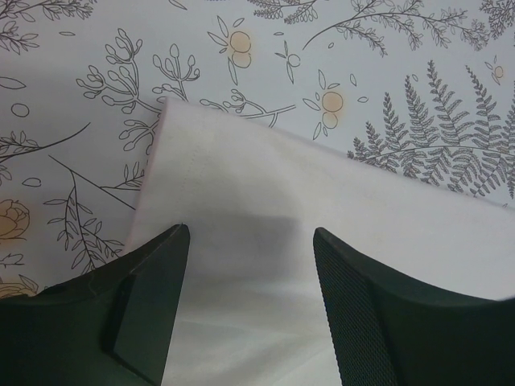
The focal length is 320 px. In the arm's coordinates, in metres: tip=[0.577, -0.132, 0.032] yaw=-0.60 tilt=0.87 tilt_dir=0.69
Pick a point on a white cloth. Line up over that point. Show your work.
White cloth: at (265, 185)
Where the gripper would land: (240, 229)
Gap right in the image ≈ 0.013 m
Gap up in the image ≈ 0.022 m
Image right, in the arm's axes = (cos(yaw), sin(yaw)) = (cos(-0.60), sin(-0.60)) = (0.825, -0.565)
Image up, in the arm's axes = (-sin(yaw), cos(yaw)) = (0.565, 0.825)
Move = gap right × image right + gap up × image up = 0.013 × (0.825, -0.565) + 0.022 × (0.565, 0.825) = (0.023, 0.011) m
Target = tip + move = (0.577, -0.132) + (0.023, 0.011) = (0.600, -0.121) m
Distance to move = √(0.023² + 0.011²) = 0.025 m
Lined up to begin with (within 0.02 m)? 0.025 ≥ 0.02, so no
